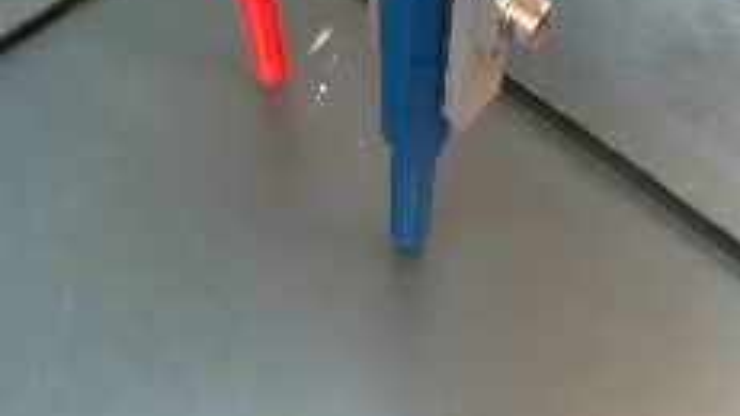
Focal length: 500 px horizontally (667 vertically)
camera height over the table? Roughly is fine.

7 inches

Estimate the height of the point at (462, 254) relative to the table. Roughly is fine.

0 inches

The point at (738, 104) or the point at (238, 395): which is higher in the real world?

the point at (738, 104)

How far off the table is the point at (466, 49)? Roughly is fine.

4 inches

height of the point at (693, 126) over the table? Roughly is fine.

1 inch

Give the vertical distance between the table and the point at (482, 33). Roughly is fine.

4 inches

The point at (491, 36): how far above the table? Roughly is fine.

4 inches

